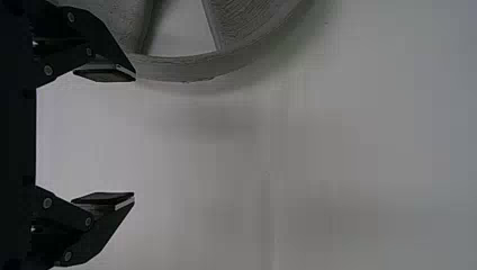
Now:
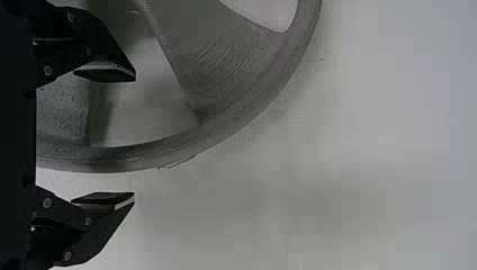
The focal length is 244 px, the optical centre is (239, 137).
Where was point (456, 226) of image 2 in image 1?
[416, 178]
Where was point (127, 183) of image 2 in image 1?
[159, 96]
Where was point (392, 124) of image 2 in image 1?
[377, 86]
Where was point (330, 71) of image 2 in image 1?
[332, 34]
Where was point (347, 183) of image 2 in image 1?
[329, 126]
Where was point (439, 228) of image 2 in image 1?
[401, 177]
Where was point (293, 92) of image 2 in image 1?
[298, 47]
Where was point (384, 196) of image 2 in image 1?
[359, 142]
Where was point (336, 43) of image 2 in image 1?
[342, 12]
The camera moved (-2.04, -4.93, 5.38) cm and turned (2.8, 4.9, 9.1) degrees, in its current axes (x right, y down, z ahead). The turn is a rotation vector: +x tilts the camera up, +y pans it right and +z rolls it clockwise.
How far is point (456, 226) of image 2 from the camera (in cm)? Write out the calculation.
In image 1: (416, 178)
Lens distortion: small
Corrected for the turn = (416, 178) rotated by (-2.8, -4.9, -9.1) degrees = (392, 162)
Parallax in x = 392 − 456 = -64 px
Pixels from centre = 392 − 239 = 153 px
Depth = (focal length × move right − pixels from centre × move ahead) / parallax = (244 × (-2.04) − 153 × 5.38) / (-64) = (-497.76 − 823.14) / (-64) = -1320.9 / (-64) = 20.6 cm
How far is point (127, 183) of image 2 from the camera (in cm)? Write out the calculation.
In image 1: (159, 96)
Lens distortion: small
Corrected for the turn = (159, 96) rotated by (-2.8, -4.9, -9.1) degrees = (131, 122)
Parallax in y = 122 − 183 = -61 px
Pixels from centre = 122 − 137 = -15 px
Depth = (focal length × move down − pixels from centre × move ahead) / parallax = (244 × (-4.93) − (-15) × 5.38) / (-61) = (-1202.92 − (-80.7)) / (-61) = -1122.22 / (-61) = 18.4 cm
